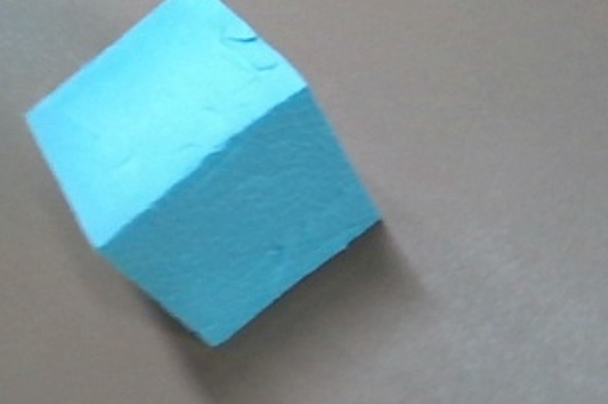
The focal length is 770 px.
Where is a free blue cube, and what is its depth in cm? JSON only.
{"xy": [204, 160], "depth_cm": 17.3}
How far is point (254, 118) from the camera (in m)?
0.173
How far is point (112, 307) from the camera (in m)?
0.242
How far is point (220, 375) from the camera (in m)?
0.212
